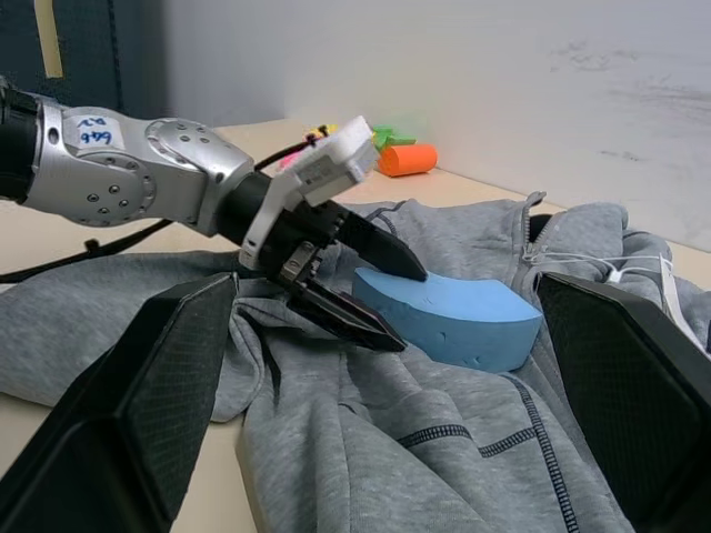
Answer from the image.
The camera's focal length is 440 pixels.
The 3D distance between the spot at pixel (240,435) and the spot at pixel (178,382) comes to 185 mm.
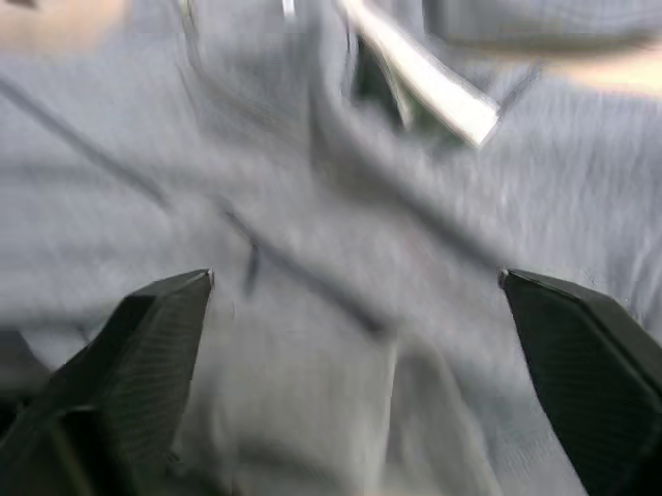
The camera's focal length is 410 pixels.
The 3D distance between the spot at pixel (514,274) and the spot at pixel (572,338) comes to 26 mm.
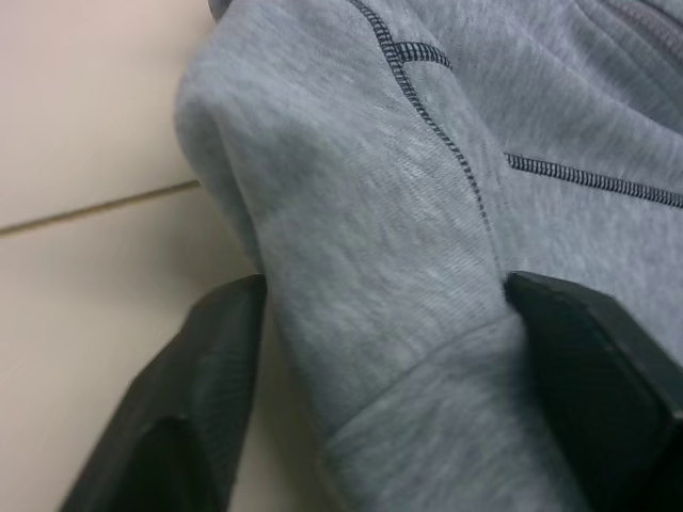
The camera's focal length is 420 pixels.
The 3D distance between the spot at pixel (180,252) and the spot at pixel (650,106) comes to 184 mm.
